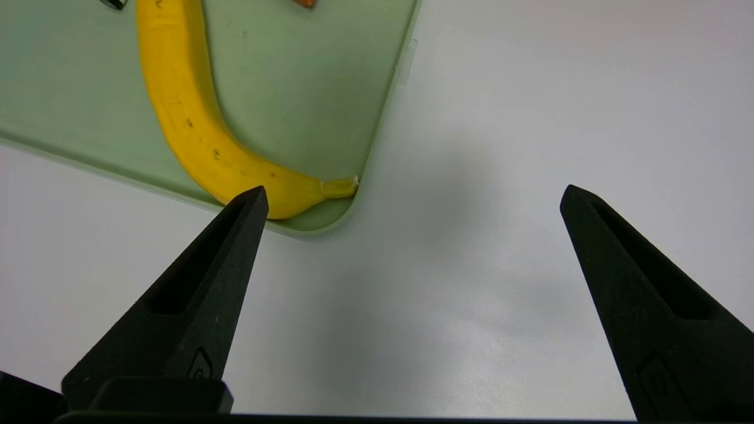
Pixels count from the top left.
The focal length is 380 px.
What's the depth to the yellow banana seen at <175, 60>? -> I'd say 213 mm.
